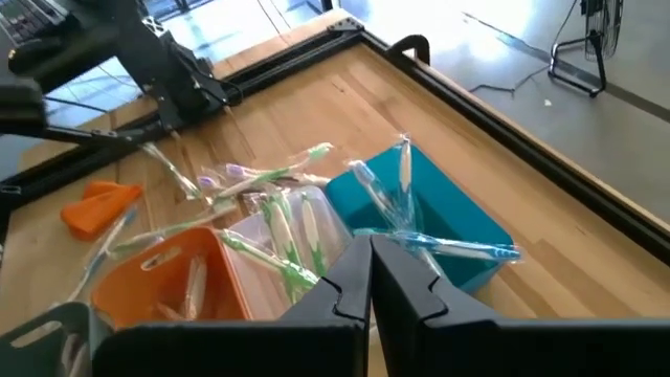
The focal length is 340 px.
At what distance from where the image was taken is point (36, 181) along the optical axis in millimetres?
609

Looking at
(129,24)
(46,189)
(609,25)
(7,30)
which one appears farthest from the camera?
(609,25)

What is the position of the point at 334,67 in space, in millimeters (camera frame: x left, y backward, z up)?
(15, -676, 240)

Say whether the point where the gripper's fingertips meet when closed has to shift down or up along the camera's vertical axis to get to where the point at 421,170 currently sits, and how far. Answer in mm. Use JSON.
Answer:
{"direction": "up", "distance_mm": 40}

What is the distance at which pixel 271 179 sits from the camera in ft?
1.655

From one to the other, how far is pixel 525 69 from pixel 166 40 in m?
1.863

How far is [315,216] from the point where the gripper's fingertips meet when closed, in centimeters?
28.4

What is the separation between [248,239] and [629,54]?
7.394 ft

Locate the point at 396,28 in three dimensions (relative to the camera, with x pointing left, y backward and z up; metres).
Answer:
(-0.378, -2.346, 1.105)

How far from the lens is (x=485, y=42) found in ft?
6.771

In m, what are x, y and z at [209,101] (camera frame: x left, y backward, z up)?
(0.248, -0.636, 0.163)

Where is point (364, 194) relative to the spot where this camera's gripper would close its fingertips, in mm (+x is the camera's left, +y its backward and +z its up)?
(-18, -309, 11)

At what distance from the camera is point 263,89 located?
67.7 centimetres

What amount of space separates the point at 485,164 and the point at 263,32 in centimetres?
255.7

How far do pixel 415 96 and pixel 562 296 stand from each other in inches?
14.49

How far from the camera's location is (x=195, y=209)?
1.659ft

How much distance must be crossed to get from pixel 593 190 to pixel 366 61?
44.8 cm

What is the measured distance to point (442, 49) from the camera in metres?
2.096

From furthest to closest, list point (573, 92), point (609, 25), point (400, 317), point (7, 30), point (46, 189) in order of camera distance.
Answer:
point (573, 92)
point (609, 25)
point (7, 30)
point (46, 189)
point (400, 317)

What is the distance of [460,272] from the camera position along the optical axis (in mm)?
348

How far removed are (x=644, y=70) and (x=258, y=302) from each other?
2180mm

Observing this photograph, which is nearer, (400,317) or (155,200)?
(400,317)

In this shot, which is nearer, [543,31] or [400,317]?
[400,317]

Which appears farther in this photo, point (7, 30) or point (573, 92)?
point (573, 92)

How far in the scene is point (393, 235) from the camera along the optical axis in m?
0.370

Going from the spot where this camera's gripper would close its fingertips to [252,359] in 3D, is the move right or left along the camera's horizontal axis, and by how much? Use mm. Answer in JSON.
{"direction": "left", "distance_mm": 20}

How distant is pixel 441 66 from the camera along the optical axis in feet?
6.554
